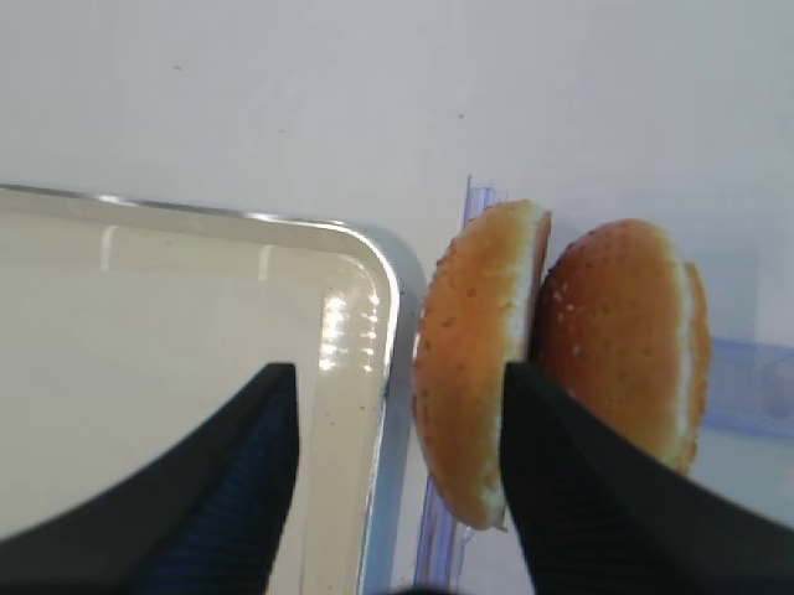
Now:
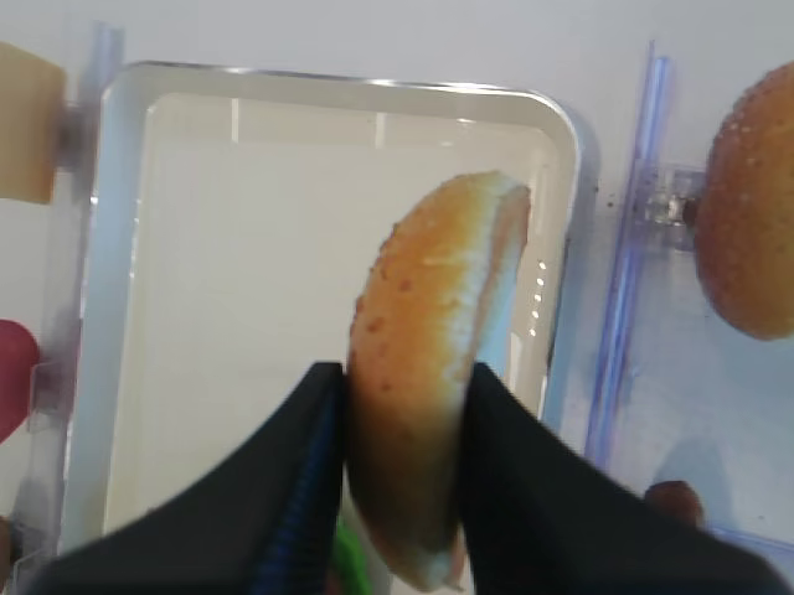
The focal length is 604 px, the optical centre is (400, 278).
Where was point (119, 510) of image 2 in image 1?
out of view
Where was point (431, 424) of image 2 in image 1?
moved
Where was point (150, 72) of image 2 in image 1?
out of view
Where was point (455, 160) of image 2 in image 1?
[264, 290]
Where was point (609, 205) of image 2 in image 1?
hidden
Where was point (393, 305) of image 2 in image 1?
moved
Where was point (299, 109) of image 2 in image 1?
[77, 224]
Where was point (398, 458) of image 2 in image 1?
moved
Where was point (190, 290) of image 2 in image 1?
out of view
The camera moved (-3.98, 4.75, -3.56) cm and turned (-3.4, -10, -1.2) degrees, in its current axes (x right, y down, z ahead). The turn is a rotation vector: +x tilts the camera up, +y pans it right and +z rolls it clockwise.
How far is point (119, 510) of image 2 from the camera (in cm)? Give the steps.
Match in image 1: out of view, so can't triangulate
Depth by eye ≈ 37.0 cm
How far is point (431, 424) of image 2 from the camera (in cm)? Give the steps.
Match in image 1: it moved, so can't triangulate
Depth by eye ≈ 10.2 cm
